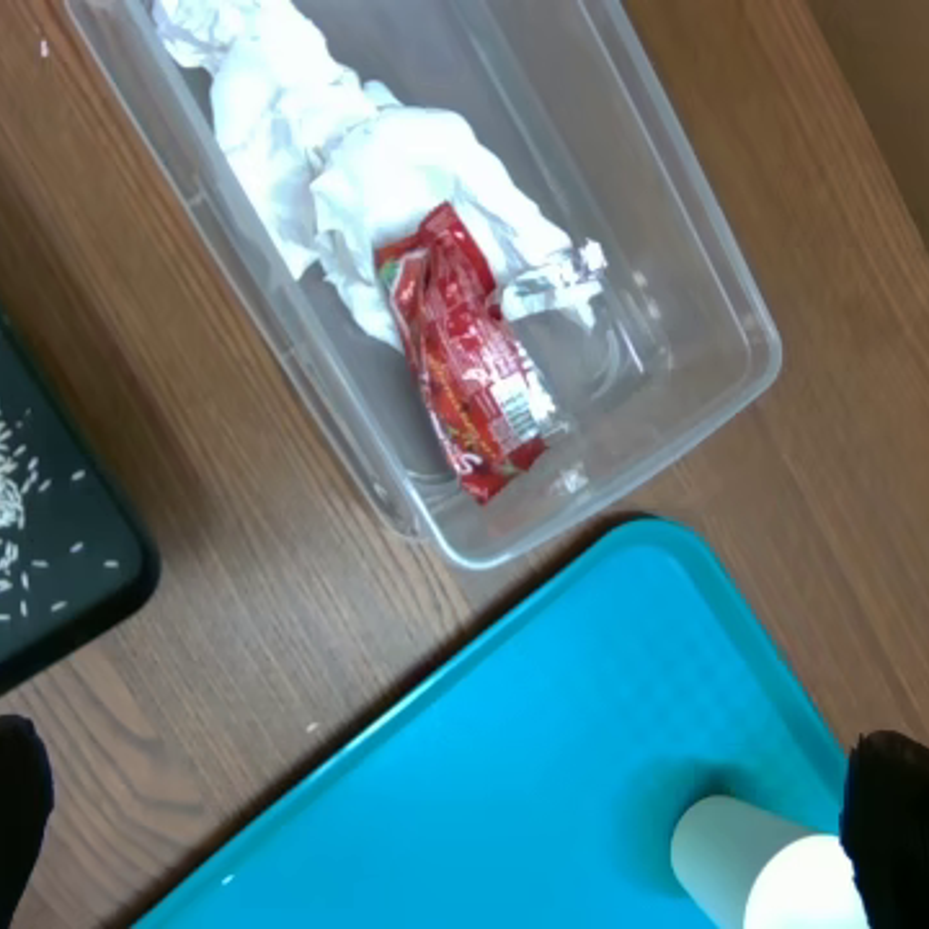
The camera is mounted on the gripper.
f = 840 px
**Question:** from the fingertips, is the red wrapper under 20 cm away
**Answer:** No.

